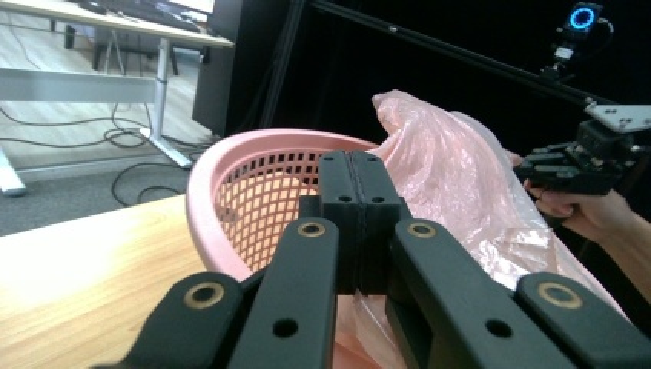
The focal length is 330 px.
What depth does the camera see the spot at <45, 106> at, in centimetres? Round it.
I'd say 202 cm.
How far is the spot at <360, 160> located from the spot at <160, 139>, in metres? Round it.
Roughly 2.20 m in a straight line.
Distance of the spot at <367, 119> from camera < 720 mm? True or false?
False
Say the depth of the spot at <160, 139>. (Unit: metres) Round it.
It's about 2.06 m away.
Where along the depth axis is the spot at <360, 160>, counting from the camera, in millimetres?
131 mm or so.
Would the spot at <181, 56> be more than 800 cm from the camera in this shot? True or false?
False
